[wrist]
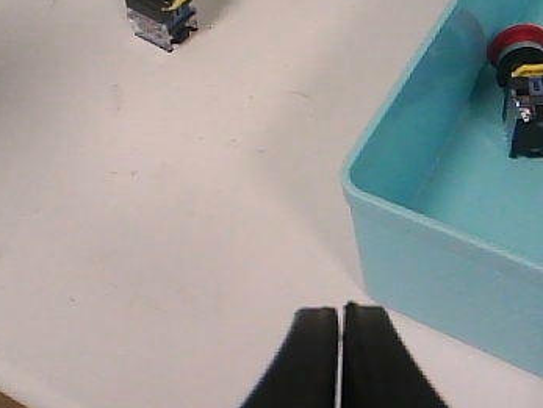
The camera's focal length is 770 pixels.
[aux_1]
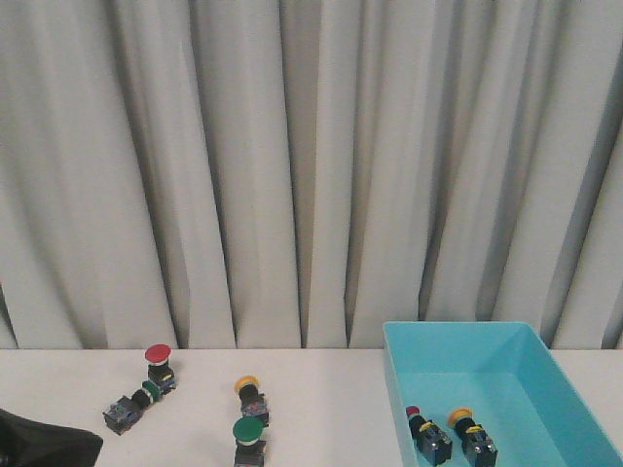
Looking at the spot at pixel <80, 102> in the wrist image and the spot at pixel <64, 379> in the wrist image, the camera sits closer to the spot at pixel <64, 379> in the wrist image.
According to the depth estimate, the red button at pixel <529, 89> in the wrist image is 42.5 centimetres from the camera.
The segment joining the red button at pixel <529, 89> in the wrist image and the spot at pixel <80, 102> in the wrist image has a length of 28.1 centimetres.
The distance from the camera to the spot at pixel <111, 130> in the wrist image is 49.3 centimetres.
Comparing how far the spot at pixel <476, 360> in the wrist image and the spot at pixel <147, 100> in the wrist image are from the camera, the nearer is the spot at pixel <476, 360> in the wrist image.
